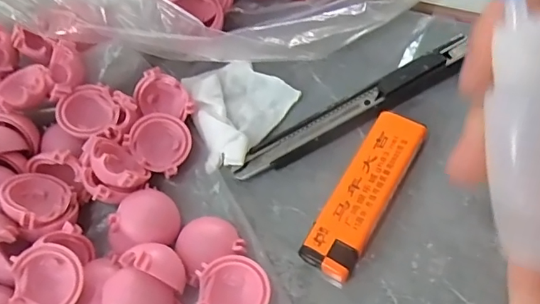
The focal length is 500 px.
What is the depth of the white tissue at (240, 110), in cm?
25.7
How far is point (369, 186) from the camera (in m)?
0.217
